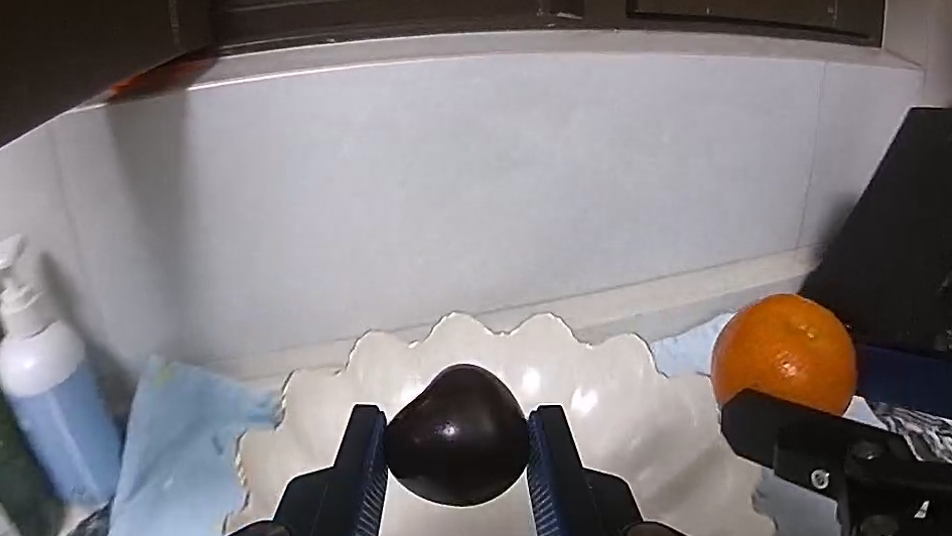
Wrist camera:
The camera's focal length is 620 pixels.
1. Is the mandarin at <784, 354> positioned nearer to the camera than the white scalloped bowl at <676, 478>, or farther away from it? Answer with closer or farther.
closer
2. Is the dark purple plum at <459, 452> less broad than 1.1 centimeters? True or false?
false
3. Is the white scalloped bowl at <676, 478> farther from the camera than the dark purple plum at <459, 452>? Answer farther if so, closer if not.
farther
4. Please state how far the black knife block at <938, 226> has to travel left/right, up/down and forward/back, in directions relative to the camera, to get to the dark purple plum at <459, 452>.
35.2 centimeters to the left, 6.3 centimeters down, 23.9 centimeters back
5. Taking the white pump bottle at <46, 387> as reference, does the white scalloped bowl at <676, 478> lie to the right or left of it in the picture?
right
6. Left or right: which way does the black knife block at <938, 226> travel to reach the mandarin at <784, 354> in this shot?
left
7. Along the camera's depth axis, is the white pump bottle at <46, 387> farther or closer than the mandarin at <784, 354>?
farther
